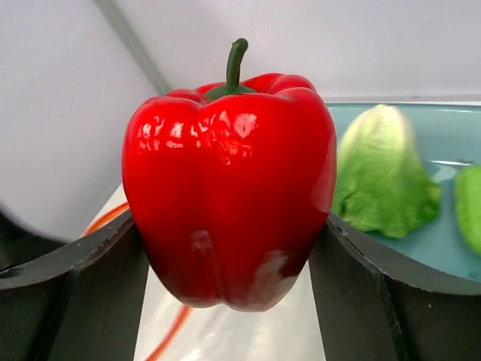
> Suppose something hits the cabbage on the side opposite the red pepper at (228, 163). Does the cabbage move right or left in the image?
left
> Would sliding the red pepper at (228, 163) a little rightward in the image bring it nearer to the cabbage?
yes
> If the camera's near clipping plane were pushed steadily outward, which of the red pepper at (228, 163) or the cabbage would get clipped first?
the red pepper
